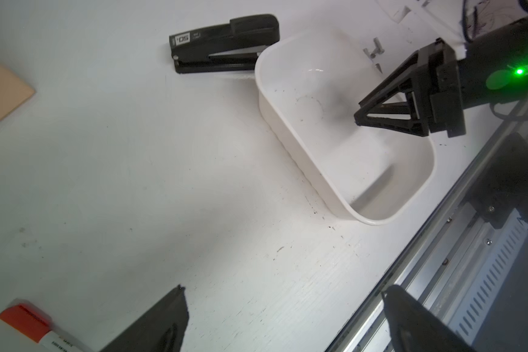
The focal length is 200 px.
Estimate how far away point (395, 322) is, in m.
0.087
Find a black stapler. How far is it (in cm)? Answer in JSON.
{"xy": [203, 48], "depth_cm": 27.0}
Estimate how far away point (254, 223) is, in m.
0.258
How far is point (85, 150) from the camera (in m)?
0.238
